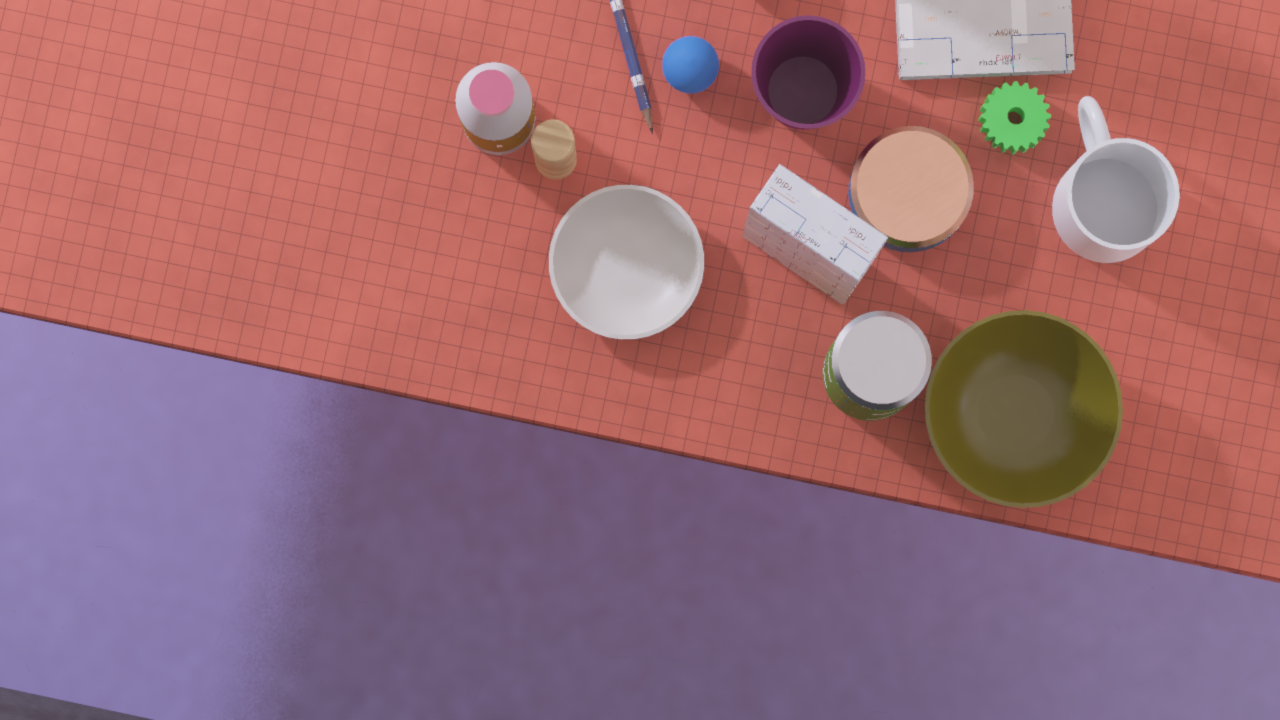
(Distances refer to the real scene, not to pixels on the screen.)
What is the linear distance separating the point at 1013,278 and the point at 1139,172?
115 millimetres

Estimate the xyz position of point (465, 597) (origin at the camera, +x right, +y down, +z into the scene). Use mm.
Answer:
(-158, 215, 3054)

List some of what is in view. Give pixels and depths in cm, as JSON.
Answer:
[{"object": "can", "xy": [876, 365], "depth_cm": 223.1}, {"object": "box", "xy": [812, 234], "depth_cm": 219.5}]

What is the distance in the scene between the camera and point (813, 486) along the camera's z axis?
306.2 cm

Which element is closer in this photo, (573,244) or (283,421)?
(573,244)

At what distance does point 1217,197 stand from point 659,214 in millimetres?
391

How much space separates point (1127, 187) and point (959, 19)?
166mm

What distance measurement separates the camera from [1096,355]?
2.310 meters

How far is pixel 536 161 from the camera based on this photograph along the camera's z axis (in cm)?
232.0

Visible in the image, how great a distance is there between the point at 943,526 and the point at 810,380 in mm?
736

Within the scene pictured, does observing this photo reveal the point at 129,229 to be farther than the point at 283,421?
No

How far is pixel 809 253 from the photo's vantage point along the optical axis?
2.219 meters

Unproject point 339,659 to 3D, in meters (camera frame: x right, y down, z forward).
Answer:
(-0.271, 0.270, 3.049)

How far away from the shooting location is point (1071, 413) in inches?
92.28

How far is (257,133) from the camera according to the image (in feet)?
7.764

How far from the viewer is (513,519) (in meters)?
3.059

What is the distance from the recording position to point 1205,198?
2363 millimetres
